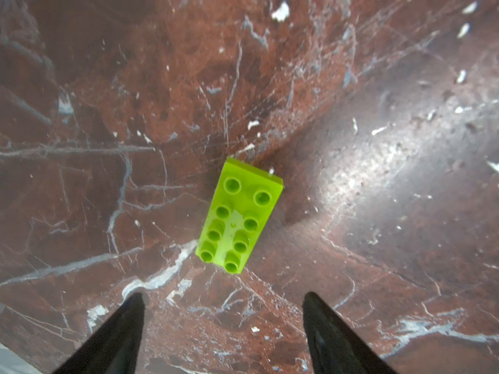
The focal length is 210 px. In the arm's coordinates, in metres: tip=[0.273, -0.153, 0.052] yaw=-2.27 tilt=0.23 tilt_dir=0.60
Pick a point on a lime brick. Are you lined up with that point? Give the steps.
Lime brick: at (238, 215)
Where the gripper would land: (235, 256)
Offset right in the picture ≈ 0.001 m
Offset up in the picture ≈ 0.024 m
Picture right, in the arm's axes = (cos(yaw), sin(yaw)) = (cos(-2.27), sin(-2.27)) = (-0.644, -0.765)
Picture up, in the arm's axes = (-sin(yaw), cos(yaw)) = (0.765, -0.644)
Move = offset right × picture right + offset up × picture up = 0.001 × (-0.644, -0.765) + 0.024 × (0.765, -0.644) = (0.018, -0.016) m
Target = tip + move = (0.273, -0.153) + (0.018, -0.016) = (0.291, -0.169) m
Length of the move = √(0.018² + (-0.016)²) = 0.024 m
Lined up (within 0.02 m)? 0.024 ≥ 0.02, so no
